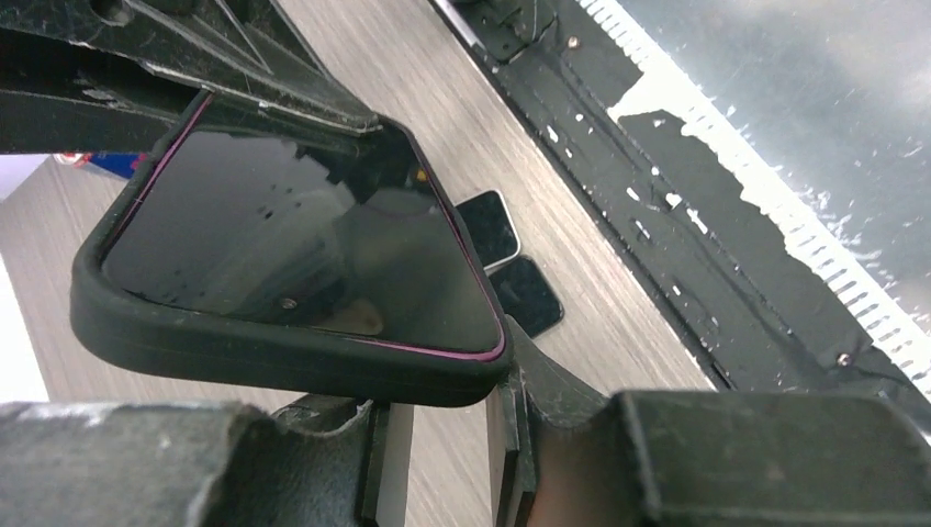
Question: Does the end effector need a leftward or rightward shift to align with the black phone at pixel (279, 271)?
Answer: left

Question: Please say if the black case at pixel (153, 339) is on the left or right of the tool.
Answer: left

